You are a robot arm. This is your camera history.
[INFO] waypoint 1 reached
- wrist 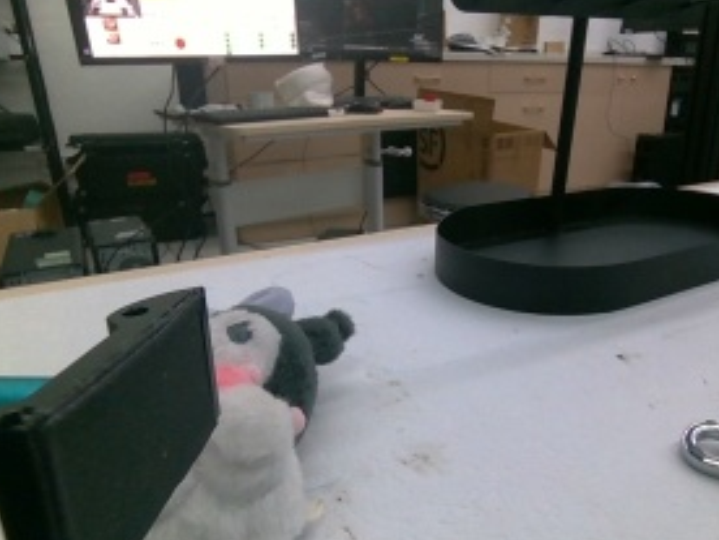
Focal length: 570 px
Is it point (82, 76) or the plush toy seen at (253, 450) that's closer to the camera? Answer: the plush toy seen at (253, 450)
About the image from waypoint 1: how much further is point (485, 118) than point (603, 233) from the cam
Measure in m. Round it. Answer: roughly 1.8 m
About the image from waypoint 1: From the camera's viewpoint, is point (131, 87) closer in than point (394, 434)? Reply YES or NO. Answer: NO
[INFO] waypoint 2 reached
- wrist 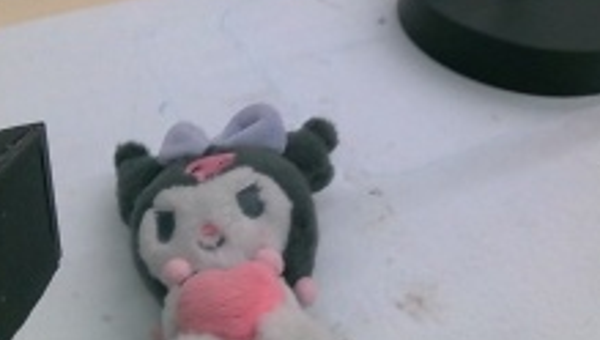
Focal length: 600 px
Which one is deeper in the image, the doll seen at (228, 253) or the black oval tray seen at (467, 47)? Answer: the black oval tray
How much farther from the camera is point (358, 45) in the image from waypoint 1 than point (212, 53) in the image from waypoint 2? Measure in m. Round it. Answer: 1.6 m
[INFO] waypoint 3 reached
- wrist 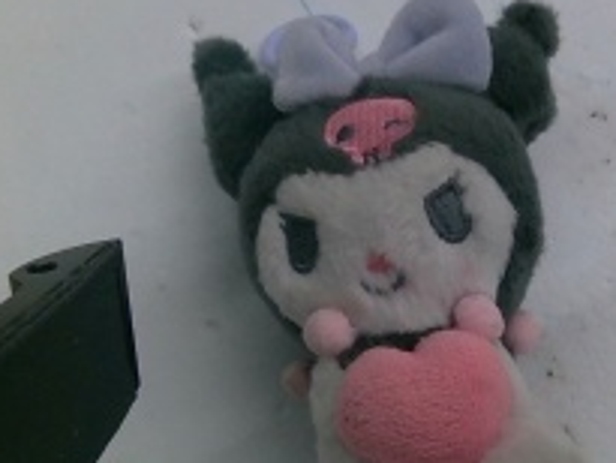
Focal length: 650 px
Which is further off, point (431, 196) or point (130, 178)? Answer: point (130, 178)
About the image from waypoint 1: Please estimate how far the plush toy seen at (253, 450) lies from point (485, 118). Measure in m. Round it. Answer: roughly 2.3 m
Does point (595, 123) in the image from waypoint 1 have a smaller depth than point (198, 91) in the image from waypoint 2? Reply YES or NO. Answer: NO
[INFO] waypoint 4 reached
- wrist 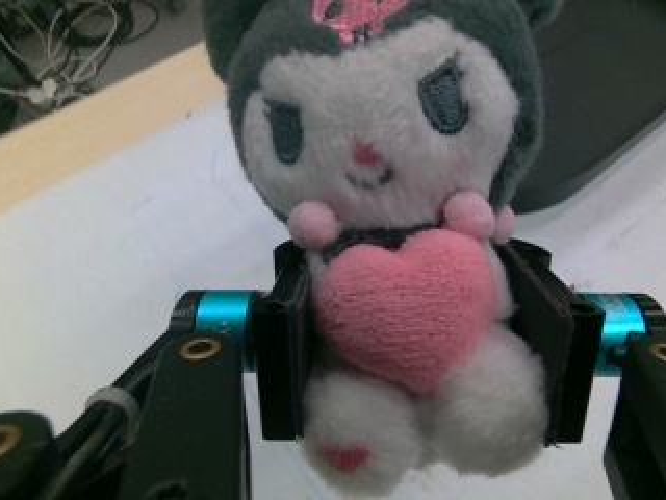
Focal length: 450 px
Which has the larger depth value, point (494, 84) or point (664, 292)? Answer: point (664, 292)
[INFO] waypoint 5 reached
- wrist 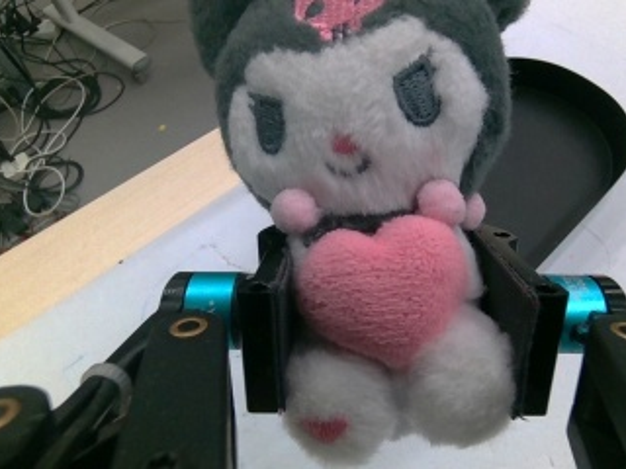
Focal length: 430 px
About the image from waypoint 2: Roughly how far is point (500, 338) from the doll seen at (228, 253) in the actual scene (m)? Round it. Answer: roughly 0.1 m
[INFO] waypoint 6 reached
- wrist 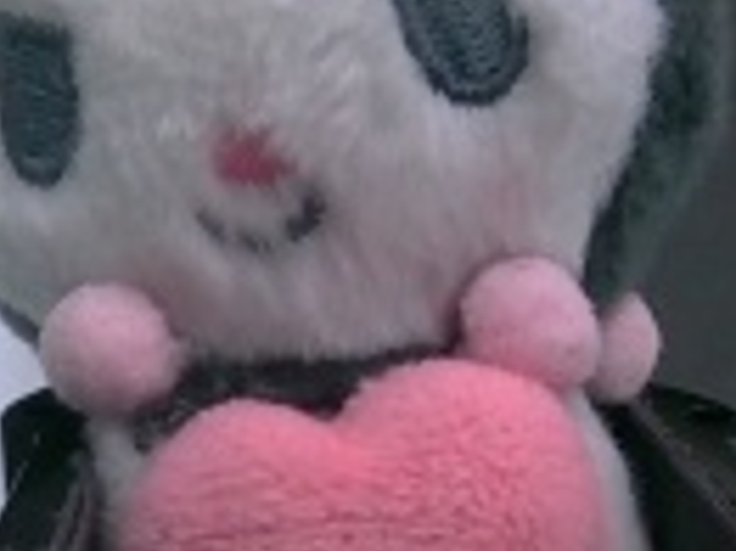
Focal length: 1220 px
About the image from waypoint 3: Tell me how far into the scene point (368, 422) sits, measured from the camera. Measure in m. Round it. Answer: roughly 0.1 m
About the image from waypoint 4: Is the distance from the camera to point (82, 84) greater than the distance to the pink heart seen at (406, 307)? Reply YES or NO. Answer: YES
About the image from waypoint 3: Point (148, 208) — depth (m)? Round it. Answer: roughly 0.2 m
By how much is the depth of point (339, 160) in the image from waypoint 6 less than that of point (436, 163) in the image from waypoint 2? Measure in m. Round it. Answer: 0.2 m
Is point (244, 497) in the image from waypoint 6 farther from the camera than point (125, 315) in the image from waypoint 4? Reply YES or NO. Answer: NO
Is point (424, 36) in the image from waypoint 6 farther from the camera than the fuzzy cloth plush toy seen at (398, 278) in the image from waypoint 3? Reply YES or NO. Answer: NO
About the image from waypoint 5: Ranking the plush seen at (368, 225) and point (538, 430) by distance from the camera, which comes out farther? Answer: point (538, 430)
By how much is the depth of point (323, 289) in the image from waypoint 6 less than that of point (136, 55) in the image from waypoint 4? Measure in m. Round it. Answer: 1.2 m
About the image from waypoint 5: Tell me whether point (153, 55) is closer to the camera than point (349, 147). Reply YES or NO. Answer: NO
